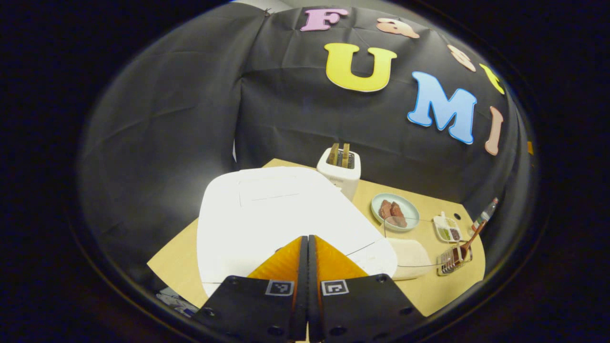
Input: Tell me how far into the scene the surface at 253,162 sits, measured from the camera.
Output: The camera is 988 mm from the surface at 253,162.
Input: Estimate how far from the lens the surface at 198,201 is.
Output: Depth: 723 mm.
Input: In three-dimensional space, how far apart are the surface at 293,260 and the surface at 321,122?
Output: Best guess: 708 mm.
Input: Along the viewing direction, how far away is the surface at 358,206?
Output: 577 mm.
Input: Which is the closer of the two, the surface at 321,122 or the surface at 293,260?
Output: The surface at 293,260 is closer to the camera.
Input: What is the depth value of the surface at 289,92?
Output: Around 681 mm.
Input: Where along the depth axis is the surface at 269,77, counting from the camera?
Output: Around 669 mm.
